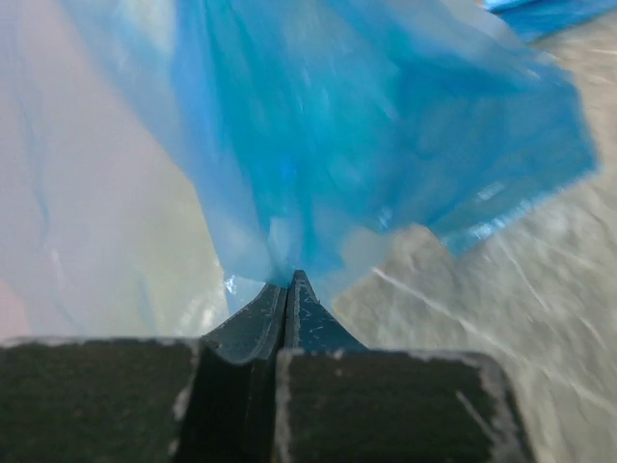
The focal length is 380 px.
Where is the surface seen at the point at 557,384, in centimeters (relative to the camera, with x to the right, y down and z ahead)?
(14.9, 8.9, 22.1)

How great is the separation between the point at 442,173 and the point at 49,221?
18.76 inches

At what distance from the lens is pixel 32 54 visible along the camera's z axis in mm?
467

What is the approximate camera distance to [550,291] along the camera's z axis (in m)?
0.242

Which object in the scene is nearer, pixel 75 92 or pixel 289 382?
pixel 289 382

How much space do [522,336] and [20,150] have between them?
21.94 inches

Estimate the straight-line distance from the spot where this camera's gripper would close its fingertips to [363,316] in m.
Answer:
0.168

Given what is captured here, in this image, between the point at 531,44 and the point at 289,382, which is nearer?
the point at 289,382

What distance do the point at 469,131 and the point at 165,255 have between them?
1.210 feet

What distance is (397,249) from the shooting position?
31.0cm

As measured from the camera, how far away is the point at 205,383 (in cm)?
3.9

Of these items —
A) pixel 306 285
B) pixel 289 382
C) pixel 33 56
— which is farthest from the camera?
pixel 33 56

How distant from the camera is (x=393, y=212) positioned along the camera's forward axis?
0.992 ft

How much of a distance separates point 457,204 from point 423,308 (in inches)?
3.28

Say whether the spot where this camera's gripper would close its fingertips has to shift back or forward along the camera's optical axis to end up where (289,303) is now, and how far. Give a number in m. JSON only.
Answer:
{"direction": "back", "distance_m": 0.040}

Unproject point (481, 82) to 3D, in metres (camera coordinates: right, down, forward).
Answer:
(0.133, -0.116, 0.286)

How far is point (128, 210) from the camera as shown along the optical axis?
1.843ft

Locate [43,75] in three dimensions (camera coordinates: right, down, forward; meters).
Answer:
(-0.334, -0.201, 0.473)

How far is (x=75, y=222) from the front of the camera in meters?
0.506

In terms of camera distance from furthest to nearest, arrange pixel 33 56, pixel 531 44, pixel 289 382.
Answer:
pixel 33 56
pixel 531 44
pixel 289 382

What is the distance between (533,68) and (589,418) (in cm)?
24.9

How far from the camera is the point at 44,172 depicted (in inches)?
18.66

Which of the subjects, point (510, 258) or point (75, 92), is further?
point (75, 92)

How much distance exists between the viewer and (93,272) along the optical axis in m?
0.529

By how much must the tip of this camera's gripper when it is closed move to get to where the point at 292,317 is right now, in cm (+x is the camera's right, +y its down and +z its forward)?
(0.2, 0.4, -5.2)

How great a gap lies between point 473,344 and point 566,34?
265mm

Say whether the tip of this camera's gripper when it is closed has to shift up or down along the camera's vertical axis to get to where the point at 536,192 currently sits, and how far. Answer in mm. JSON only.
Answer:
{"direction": "up", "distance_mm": 48}
